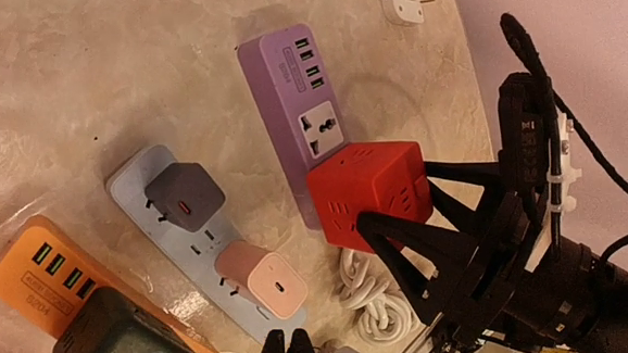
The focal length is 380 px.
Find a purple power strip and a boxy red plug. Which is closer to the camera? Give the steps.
Purple power strip: at (281, 63), depth ≈ 25.9 cm
Boxy red plug: at (378, 177), depth ≈ 22.4 cm
Comparison: 22.4 < 25.9
Closer to the camera: boxy red plug
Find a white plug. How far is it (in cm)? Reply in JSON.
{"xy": [402, 3], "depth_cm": 36.6}
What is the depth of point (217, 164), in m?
0.27
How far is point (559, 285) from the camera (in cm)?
16.0
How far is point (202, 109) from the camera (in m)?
0.26
